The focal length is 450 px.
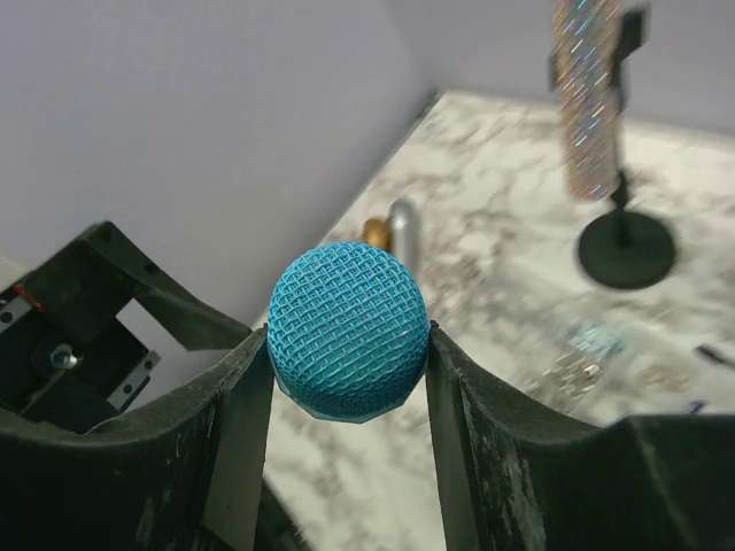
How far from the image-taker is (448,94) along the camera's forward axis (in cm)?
85.1

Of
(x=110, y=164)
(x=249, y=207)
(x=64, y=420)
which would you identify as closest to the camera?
(x=64, y=420)

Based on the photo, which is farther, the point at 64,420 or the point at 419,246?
the point at 419,246

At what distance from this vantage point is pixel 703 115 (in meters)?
0.554

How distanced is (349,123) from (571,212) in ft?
1.365

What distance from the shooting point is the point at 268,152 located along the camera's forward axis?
0.735 metres

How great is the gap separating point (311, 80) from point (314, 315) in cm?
69.2

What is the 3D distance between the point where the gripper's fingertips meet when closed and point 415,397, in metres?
0.467

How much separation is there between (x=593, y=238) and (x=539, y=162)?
17.2 cm

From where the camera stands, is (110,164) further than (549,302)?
Yes

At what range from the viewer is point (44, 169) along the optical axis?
556 millimetres

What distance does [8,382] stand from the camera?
23.8cm

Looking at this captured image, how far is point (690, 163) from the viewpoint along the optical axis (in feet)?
1.840

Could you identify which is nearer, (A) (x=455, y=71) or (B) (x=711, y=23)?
(B) (x=711, y=23)

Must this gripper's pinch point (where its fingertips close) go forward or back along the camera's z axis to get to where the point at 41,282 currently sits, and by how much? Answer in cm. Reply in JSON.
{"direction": "forward", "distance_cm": 10.2}

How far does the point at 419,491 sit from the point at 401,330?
47.0 centimetres

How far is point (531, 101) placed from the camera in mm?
741

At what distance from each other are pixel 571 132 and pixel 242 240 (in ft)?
1.868

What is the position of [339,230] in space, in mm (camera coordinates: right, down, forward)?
(-56, -87, 818)

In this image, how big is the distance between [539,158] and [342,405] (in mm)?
647

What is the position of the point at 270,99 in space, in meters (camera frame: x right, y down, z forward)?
(-0.156, -0.279, 0.701)

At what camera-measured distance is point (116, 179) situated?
0.612 meters

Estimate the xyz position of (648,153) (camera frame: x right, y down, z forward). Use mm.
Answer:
(371, -167, 596)

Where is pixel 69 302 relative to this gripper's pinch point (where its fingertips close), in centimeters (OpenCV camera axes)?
(-16.9, -0.5, 11.1)

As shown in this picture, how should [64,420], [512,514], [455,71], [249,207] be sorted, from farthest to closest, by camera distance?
[455,71]
[249,207]
[64,420]
[512,514]

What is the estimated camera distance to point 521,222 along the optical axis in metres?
0.639

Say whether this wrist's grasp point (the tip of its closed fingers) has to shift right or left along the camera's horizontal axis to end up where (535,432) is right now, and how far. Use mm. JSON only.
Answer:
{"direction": "right", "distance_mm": 30}
